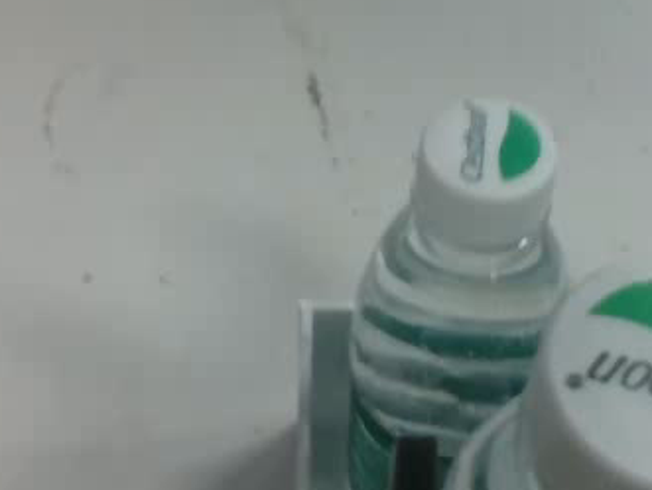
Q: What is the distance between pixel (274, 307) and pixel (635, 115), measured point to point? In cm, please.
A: 19.8
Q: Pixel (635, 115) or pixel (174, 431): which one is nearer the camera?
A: pixel (174, 431)
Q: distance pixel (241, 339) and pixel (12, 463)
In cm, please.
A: 9.7
